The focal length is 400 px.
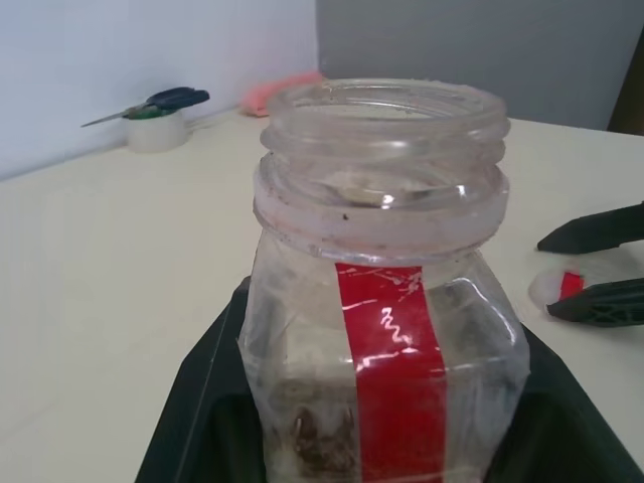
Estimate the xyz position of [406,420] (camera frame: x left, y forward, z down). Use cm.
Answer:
(-1.2, 5.7, 2.6)

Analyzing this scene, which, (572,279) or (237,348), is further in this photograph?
(572,279)

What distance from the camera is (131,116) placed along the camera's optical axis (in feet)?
1.682

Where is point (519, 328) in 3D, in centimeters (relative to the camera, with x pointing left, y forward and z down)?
(-3.3, 6.7, 1.4)

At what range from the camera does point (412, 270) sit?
6.2 cm

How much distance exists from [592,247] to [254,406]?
0.291 m

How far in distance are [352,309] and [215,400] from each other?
2.4cm

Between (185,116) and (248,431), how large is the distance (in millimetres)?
627

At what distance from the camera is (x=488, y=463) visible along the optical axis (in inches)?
2.43

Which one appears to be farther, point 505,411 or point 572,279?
point 572,279

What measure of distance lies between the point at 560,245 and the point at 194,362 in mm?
290

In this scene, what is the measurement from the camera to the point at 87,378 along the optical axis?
21.7 cm

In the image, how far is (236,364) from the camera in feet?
0.206

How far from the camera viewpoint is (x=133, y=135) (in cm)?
51.3

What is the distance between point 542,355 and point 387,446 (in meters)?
0.030

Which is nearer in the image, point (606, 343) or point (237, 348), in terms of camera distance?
point (237, 348)

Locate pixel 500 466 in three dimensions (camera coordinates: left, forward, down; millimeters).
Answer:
(-28, 62, 35)

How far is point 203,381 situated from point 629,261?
31.9 centimetres

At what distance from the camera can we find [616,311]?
0.669ft

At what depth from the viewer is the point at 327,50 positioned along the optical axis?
782 millimetres

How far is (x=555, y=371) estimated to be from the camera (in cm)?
6.3
